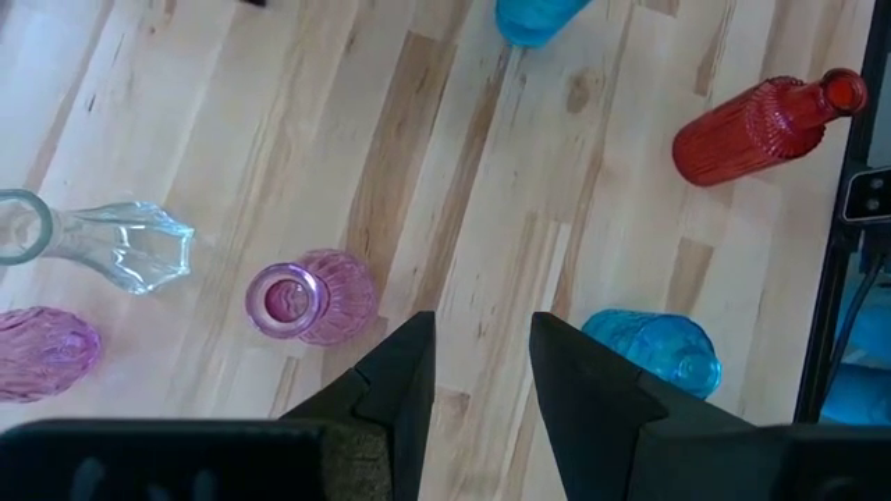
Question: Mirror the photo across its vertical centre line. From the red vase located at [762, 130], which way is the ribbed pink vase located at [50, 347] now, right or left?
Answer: right

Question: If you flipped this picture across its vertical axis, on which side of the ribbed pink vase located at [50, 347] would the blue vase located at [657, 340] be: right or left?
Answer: left

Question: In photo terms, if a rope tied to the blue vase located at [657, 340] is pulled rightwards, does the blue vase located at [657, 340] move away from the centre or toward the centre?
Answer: away from the centre

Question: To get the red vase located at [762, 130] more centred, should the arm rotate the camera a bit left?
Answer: no

